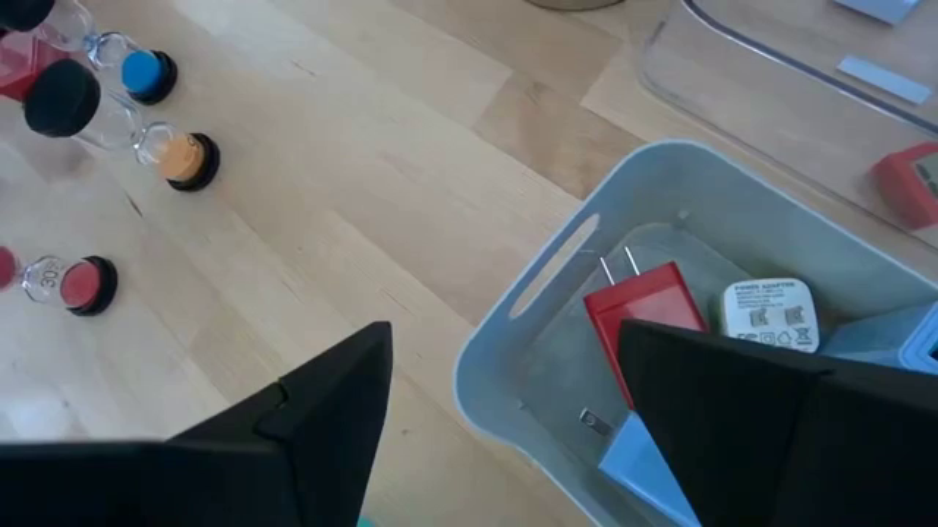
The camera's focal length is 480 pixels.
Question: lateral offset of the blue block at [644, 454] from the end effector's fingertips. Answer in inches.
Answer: right 2.4 in

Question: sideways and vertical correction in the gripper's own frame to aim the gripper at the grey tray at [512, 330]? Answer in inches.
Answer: right 0.4 in; down 1.9 in

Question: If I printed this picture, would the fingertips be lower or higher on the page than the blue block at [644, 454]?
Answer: higher

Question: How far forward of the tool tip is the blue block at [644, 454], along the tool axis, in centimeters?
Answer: about 5.4 cm

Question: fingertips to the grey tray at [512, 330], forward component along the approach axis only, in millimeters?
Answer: about 94 mm

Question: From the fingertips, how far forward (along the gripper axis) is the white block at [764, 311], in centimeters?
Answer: about 7.7 cm

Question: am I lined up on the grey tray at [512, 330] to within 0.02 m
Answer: no

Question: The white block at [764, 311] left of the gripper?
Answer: no

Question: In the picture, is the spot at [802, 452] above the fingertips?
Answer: no

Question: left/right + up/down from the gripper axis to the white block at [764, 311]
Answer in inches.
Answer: right 4.3 in; down 1.2 in

